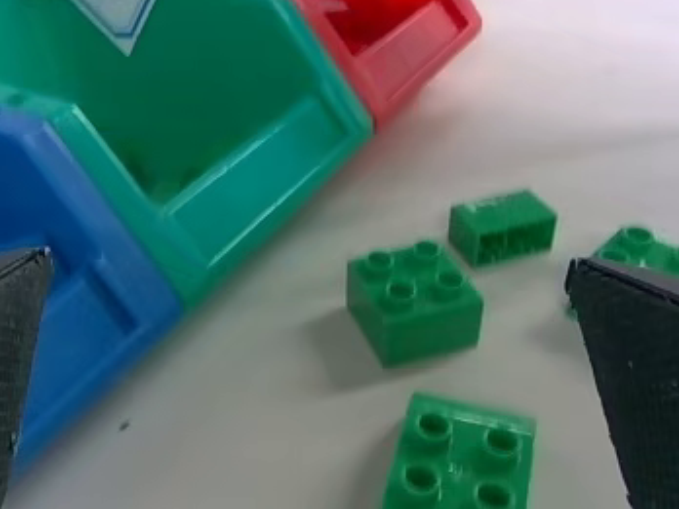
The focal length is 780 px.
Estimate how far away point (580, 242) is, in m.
0.279
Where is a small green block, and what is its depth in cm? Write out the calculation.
Location: (512, 227)
Endpoints: (451, 239), (556, 217)
Span in the image = √((556 - 451)² + (239 - 217)²) = 107 px
Real span ≈ 3.6 cm
Distance from the camera = focal length · real span / span in the image = 780 · 3.6 / 107 = 26.2 cm
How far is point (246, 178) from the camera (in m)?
0.245
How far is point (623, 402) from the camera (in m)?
0.089
